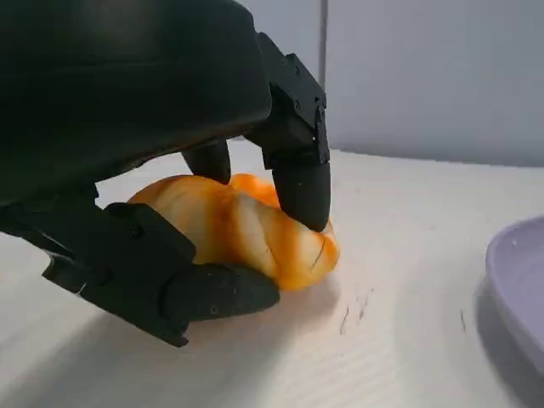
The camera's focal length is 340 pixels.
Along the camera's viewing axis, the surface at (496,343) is 14.8 cm out.
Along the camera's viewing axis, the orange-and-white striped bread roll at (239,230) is 12.4 cm out.
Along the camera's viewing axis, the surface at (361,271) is 20.3 cm out.
